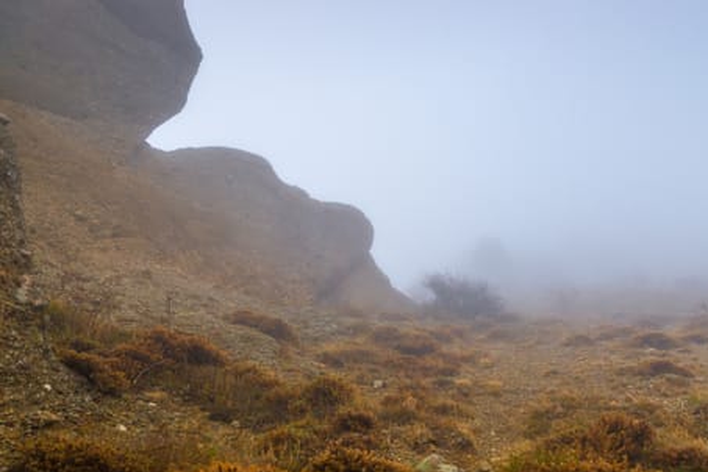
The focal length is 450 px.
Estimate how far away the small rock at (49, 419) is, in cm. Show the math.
Edges: (35, 419), (61, 419)
True span ≈ 33.1 cm
Span in the image = 61 − 35 = 26 px
Distance = focal length × true span / span in the image = 450 × 33.1 / 26 = 572.9 cm
